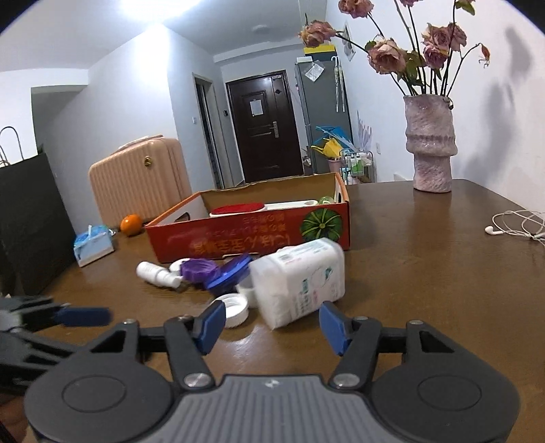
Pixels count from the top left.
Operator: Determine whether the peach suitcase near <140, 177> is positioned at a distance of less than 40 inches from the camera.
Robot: Yep
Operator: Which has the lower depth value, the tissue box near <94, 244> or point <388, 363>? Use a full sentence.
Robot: Between point <388, 363> and the tissue box near <94, 244>, the nearer to the camera turns out to be point <388, 363>.
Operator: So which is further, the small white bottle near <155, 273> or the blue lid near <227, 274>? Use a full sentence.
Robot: When the small white bottle near <155, 273> and the blue lid near <227, 274> are compared by camera distance, the farther is the small white bottle.
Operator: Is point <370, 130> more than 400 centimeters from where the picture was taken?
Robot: Nope
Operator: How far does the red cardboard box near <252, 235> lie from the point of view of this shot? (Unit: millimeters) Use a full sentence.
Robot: The distance between the lens and the red cardboard box near <252, 235> is 362 millimeters.
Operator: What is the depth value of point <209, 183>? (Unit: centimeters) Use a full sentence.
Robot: The distance between the lens and point <209, 183> is 350.3 centimeters.
